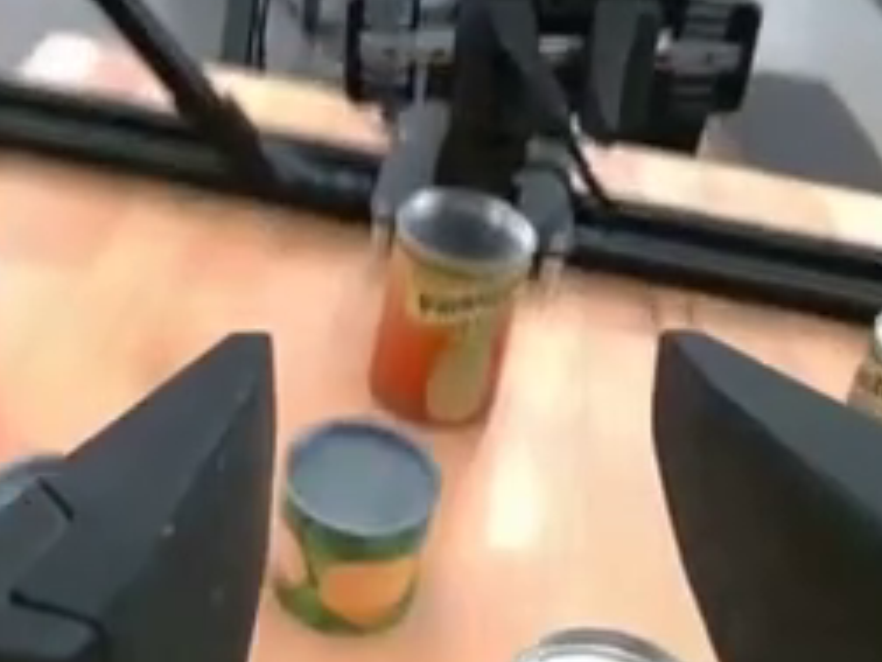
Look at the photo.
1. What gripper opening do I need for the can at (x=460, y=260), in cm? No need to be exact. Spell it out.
Six centimetres
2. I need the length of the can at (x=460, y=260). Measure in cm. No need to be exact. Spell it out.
Eleven centimetres
